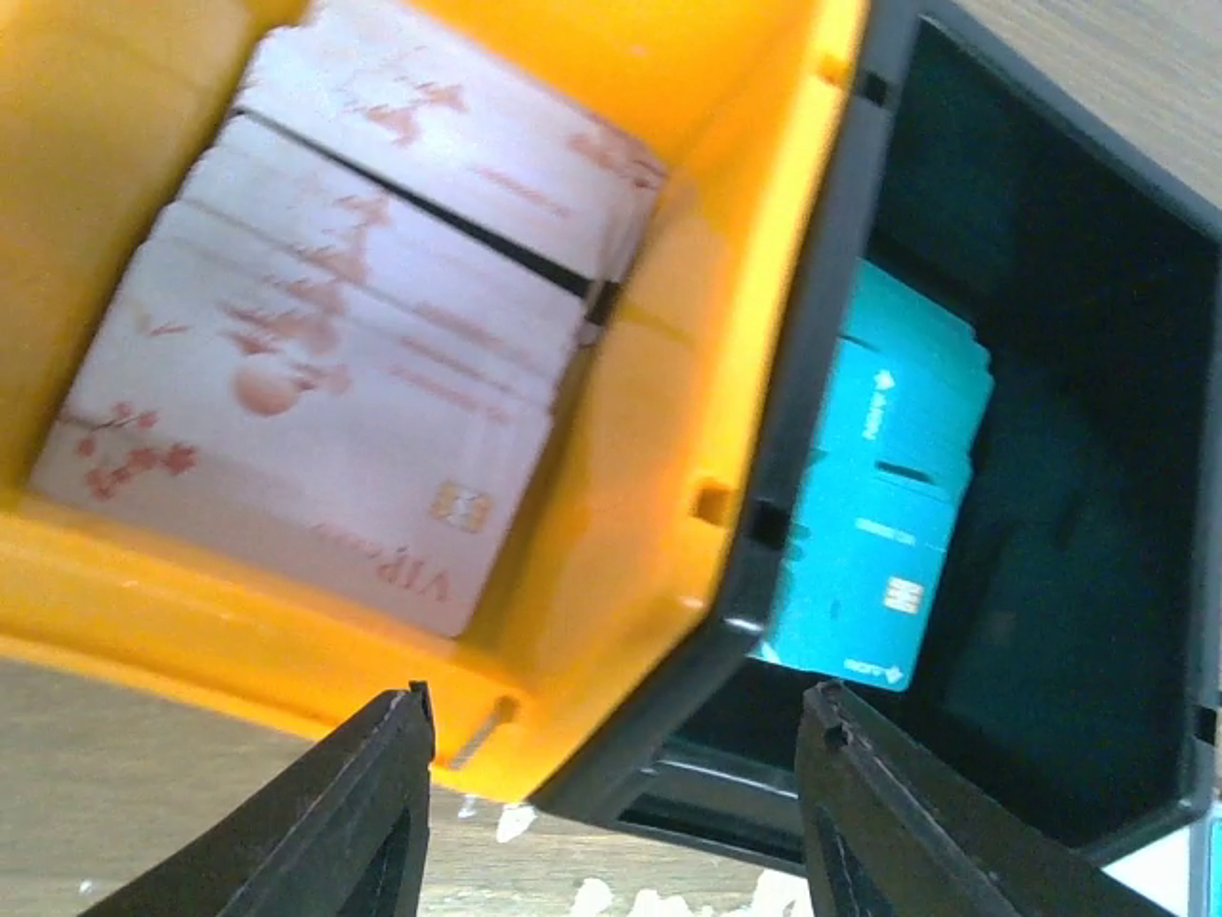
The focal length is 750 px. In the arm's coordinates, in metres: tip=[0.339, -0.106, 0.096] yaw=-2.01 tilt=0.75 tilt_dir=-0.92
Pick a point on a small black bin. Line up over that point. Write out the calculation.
Small black bin: at (1062, 688)
Where the gripper would land: (531, 708)
Gap right in the picture ~ 0.130 m
Gap up in the picture ~ -0.003 m
Picture right, in the arm's axes = (cos(yaw), sin(yaw)) = (cos(-2.01), sin(-2.01)) = (-0.425, -0.905)
Picture up, in the arm's axes = (-sin(yaw), cos(yaw)) = (0.905, -0.425)
Move = gap right * picture right + gap up * picture up = 0.130 * (-0.425, -0.905) + (-0.003) * (0.905, -0.425) = (-0.058, -0.116) m
Goal = tip + move = (0.339, -0.106) + (-0.058, -0.116) = (0.281, -0.222) m
Distance to move = sqrt((-0.058)**2 + (-0.116)**2) = 0.130 m
Lined up already (within 0.02 m)? 0.130 >= 0.02, so no
